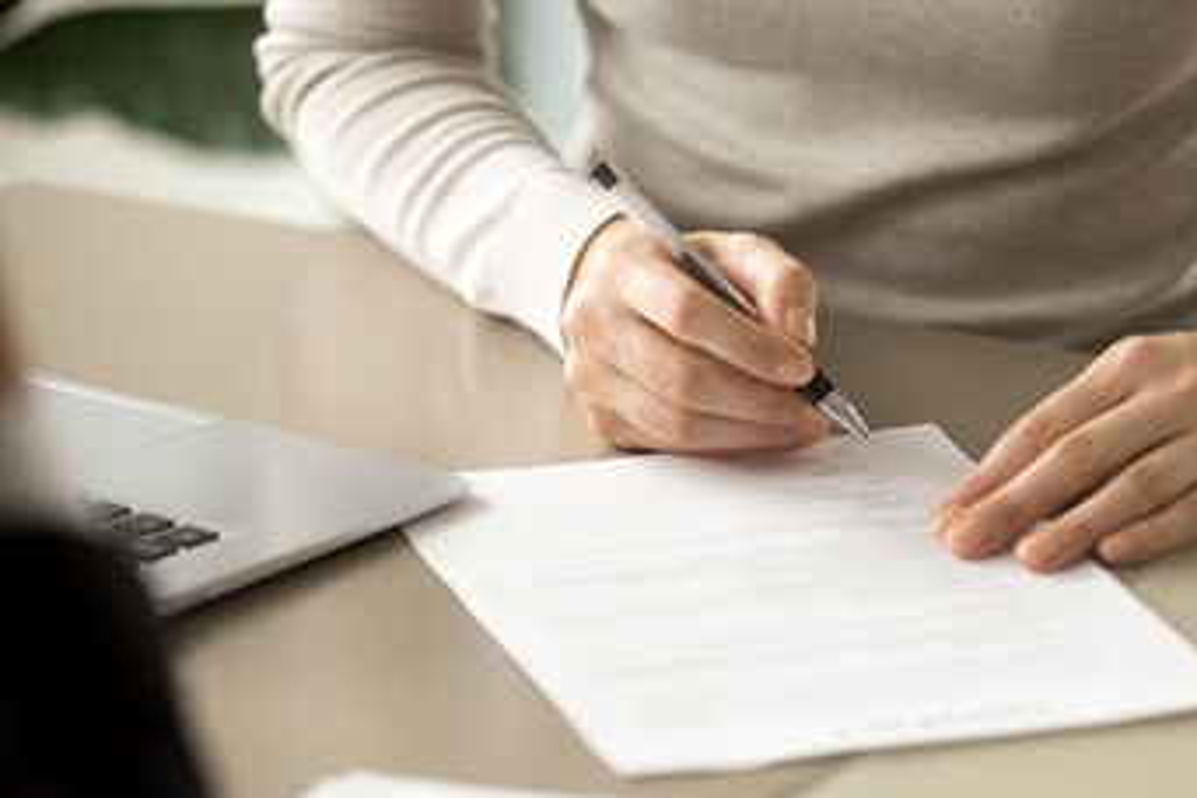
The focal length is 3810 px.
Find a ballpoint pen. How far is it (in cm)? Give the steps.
Pixel: (719, 288)
Edge pixels: (596, 166), (866, 435)
Size in pixels = √((866 - 596)² + (435 - 166)²) = 381 px
True size ≈ 14.4 cm
Distance = focal length · true size / size in pixels = 3810 · 14.4 / 381 = 144.0 cm
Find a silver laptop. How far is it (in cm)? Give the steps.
Pixel: (222, 491)
Edge pixels: (50, 442), (463, 495)
Size in pixels = √((463 - 50)² + (495 - 442)²) = 416 px
True size ≈ 14.9 cm
Distance = focal length · true size / size in pixels = 3810 · 14.9 / 416 = 136.5 cm
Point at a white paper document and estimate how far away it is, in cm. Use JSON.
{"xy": [792, 610], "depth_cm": 128.6}
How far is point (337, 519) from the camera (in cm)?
134.5
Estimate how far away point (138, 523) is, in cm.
132.2
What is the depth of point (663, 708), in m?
1.22
